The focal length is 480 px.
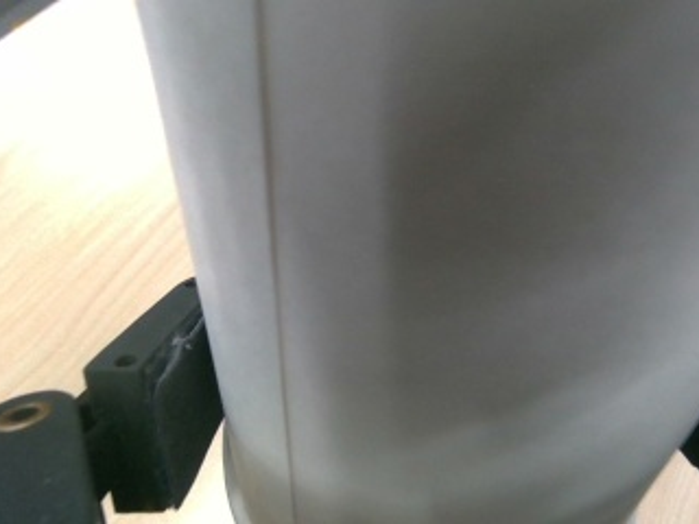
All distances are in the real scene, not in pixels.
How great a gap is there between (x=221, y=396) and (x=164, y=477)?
0.013 m

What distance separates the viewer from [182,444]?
0.073 meters

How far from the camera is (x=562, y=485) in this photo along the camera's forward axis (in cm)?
6.5

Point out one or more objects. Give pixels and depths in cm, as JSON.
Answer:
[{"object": "cup wall", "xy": [490, 219], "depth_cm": 4.3}]

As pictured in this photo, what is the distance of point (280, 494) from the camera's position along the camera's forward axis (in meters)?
0.074

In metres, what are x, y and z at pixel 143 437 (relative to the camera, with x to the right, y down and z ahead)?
(-0.028, 0.024, 0.067)

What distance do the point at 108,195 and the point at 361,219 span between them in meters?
0.331

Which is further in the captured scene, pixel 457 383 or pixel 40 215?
pixel 40 215

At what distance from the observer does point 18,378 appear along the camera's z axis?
0.922 feet

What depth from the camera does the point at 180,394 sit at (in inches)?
2.84

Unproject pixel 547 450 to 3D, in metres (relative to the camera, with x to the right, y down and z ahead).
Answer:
(0.026, 0.025, 0.060)

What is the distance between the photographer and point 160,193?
328 millimetres

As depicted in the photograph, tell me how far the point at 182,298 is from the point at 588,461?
6.8 cm

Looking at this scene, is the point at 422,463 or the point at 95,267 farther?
the point at 95,267

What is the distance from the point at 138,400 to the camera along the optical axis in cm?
6.6

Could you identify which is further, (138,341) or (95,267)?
(95,267)

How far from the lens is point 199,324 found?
3.08 inches

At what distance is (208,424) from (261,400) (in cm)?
2.1
